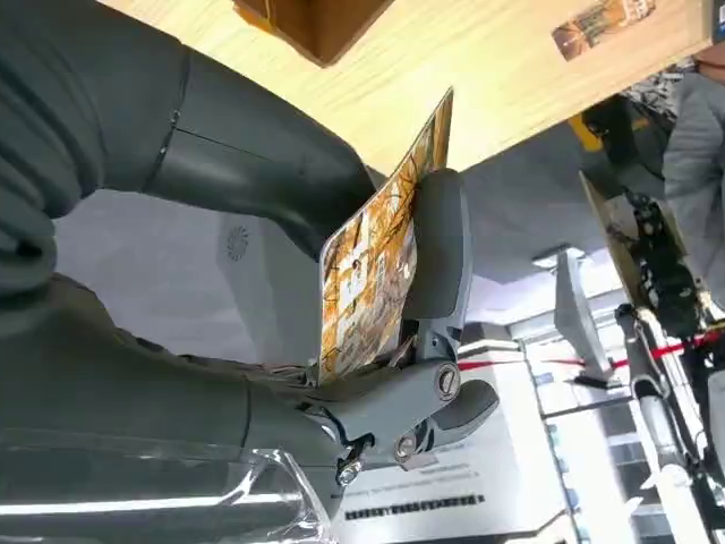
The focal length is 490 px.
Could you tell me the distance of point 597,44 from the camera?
454 mm

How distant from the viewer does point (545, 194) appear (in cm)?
242.2

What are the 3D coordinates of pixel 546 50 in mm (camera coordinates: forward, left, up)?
(449, -173, 208)

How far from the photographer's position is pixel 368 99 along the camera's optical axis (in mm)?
473

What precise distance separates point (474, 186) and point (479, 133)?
5.692ft

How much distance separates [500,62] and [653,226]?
1.662 m

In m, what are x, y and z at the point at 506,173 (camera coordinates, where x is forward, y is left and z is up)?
(2.174, -0.654, 0.442)

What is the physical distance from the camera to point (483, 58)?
1.460ft

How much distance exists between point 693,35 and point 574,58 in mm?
129

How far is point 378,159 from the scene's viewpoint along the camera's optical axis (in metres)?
0.573

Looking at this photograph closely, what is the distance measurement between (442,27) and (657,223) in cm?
174.5

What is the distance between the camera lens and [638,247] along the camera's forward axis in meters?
1.822

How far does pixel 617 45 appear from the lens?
1.515ft

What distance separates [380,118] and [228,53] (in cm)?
16.4

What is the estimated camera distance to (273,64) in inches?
16.31

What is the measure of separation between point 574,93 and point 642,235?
5.109ft

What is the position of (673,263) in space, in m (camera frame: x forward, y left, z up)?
(1.741, -1.158, 0.031)

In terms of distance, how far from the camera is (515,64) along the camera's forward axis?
45.9 centimetres
